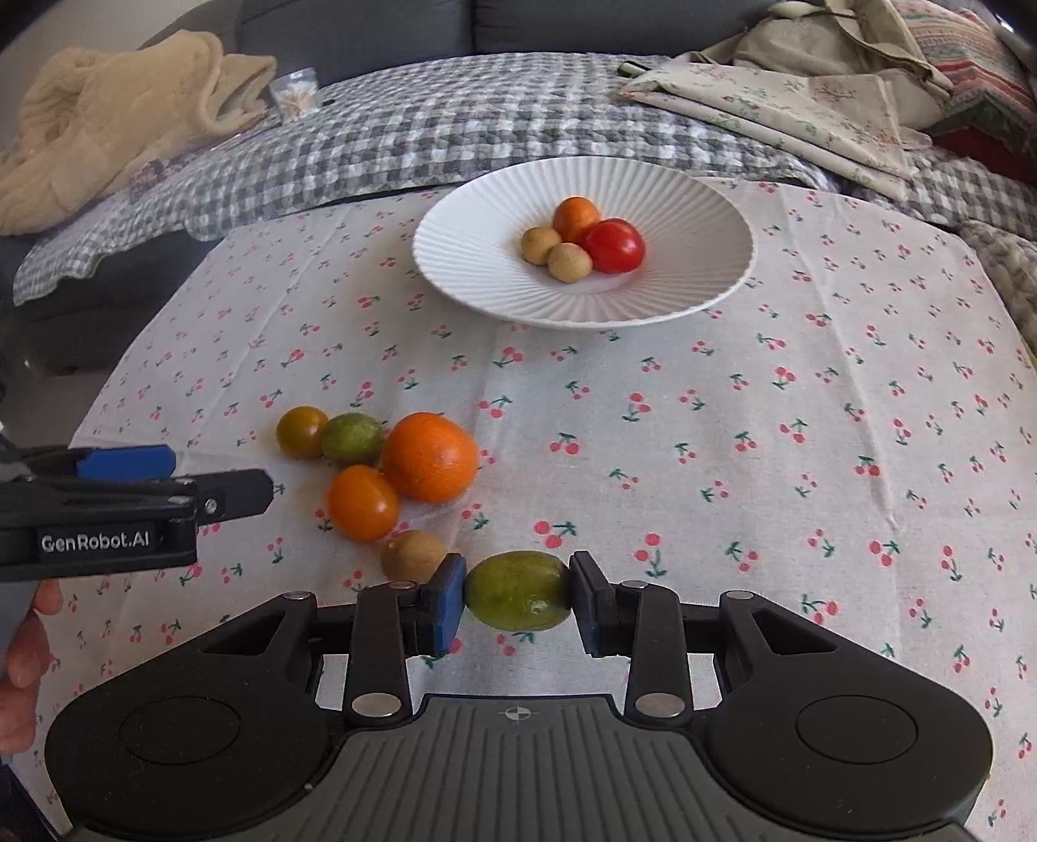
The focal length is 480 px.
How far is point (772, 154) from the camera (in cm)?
33.9
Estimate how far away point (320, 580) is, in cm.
20.6
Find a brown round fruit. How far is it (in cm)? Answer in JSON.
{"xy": [413, 556], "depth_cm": 18.5}
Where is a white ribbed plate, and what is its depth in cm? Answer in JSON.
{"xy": [493, 260], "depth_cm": 29.8}
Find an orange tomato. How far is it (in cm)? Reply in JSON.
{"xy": [361, 504], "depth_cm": 20.0}
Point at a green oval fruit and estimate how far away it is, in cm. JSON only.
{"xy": [517, 590], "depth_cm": 12.3}
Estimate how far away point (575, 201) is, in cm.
29.3
